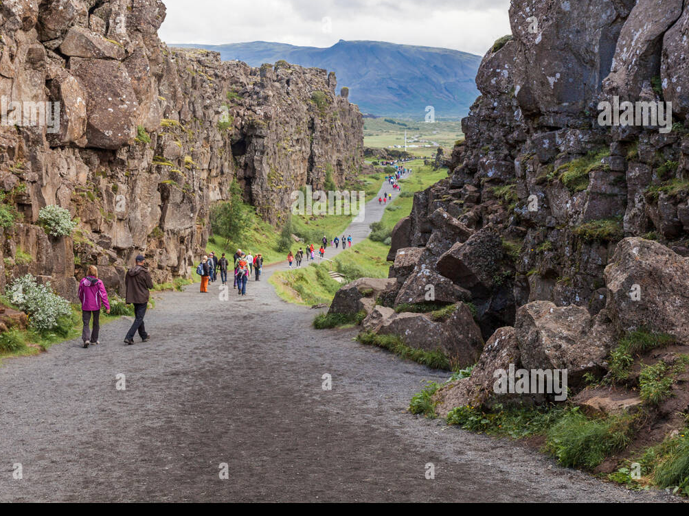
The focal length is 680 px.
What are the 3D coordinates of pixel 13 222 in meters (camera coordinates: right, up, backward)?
(-11.52, 1.23, -23.49)

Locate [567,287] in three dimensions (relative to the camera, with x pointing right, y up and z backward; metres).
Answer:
(5.72, -0.75, -17.77)

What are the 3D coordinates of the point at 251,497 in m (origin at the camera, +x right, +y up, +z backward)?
(-1.15, -2.94, -8.50)

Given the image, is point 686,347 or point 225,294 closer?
point 686,347

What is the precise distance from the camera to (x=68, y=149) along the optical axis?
101ft

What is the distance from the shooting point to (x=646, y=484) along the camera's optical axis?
8931mm

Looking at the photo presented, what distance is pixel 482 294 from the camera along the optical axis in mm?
23977

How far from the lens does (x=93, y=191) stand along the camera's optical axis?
1293 inches

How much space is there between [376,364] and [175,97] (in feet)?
125

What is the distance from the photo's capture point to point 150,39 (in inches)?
1503

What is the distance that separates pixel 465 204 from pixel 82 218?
58.8 feet

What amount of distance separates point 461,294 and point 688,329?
12.4 m

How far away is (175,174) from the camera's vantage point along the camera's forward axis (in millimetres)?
43717

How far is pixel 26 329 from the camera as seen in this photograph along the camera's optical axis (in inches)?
799

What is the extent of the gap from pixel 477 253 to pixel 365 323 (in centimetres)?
459

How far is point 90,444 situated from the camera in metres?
11.0

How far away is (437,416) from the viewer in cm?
1337

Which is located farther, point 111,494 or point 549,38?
point 549,38

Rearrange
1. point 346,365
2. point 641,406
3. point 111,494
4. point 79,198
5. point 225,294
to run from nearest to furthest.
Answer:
point 111,494, point 641,406, point 346,365, point 79,198, point 225,294

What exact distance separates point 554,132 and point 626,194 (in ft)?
13.8

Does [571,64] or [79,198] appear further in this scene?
[79,198]

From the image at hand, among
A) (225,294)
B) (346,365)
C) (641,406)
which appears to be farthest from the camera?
(225,294)

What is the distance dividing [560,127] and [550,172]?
1.64m
